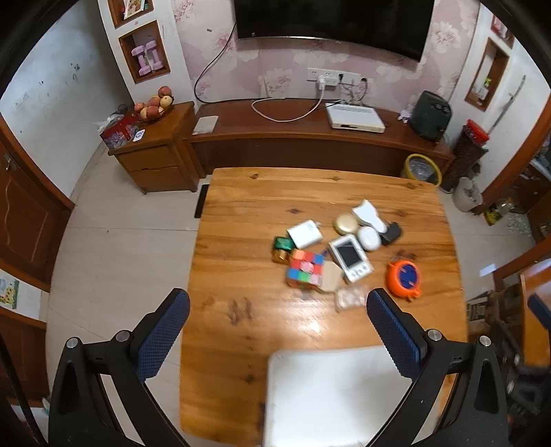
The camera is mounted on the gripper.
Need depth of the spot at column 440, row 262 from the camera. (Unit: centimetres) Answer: Around 40.1 cm.
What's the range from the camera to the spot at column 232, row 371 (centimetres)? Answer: Around 31.9 cm.
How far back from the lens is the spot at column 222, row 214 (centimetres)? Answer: Around 46.6 cm.
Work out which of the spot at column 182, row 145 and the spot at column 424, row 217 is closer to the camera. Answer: The spot at column 424, row 217.
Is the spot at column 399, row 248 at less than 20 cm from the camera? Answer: No.
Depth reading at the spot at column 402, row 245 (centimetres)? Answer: Around 42.5 cm.
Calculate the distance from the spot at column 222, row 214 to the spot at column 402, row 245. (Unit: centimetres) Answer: Around 41.9 cm.
